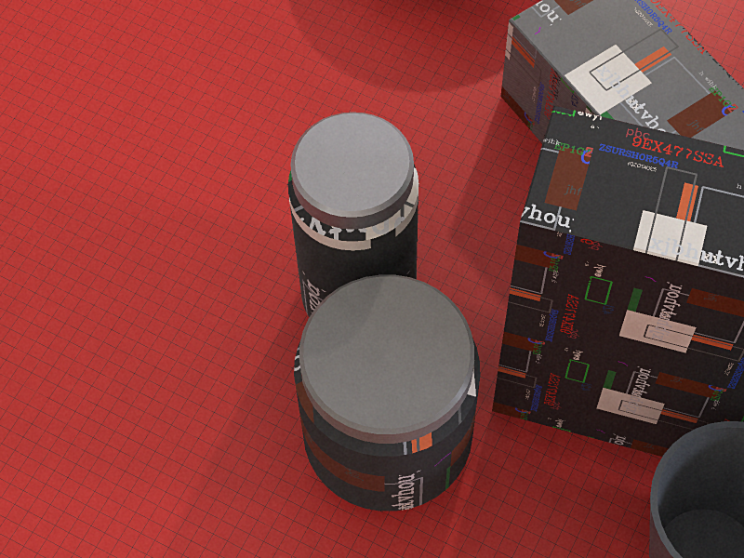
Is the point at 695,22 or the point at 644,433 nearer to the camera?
the point at 644,433

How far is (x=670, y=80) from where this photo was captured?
771 millimetres

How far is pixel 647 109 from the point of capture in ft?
2.504

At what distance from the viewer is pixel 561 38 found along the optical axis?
2.573 ft

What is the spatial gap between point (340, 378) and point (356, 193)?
3.25 inches

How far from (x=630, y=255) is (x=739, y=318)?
0.187ft

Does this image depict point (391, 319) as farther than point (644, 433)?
No

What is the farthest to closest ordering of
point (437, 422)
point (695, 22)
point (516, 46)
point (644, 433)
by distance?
point (695, 22), point (516, 46), point (644, 433), point (437, 422)

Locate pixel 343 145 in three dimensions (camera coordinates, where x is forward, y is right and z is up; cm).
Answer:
(68.3, -1.3, 6.1)

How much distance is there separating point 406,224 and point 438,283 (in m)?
0.112

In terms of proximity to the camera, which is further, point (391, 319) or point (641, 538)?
point (641, 538)

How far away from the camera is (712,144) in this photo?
60.6cm

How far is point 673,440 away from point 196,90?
33.6 centimetres

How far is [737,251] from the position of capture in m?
0.583

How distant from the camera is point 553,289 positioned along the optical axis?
0.633 metres

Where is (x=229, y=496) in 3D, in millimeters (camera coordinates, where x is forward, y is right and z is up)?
(749, -71, -108)

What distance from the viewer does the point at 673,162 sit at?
60.2 cm

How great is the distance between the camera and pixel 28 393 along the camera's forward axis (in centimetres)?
77.6

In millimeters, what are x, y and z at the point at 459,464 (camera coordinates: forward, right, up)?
(731, 43, -90)

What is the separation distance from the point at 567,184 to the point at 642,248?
4.0cm

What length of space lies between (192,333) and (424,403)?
178 millimetres

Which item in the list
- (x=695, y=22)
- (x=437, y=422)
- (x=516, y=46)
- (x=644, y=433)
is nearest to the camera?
(x=437, y=422)

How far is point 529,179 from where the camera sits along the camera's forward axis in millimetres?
831
